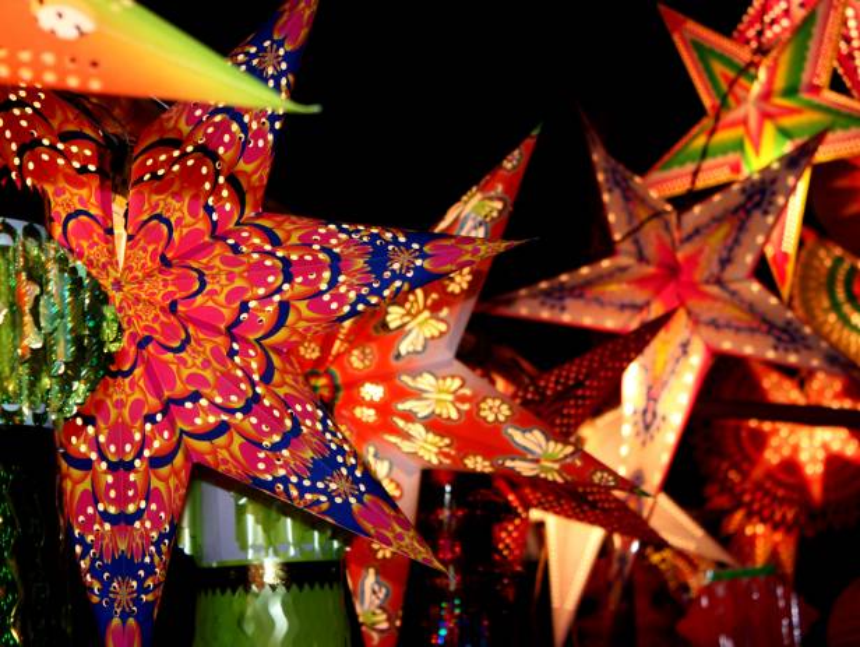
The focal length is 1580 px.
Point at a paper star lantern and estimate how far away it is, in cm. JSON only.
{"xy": [683, 288], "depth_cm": 236.8}
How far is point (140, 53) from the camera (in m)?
1.358
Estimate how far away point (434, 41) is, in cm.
277.7
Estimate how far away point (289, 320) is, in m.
1.740
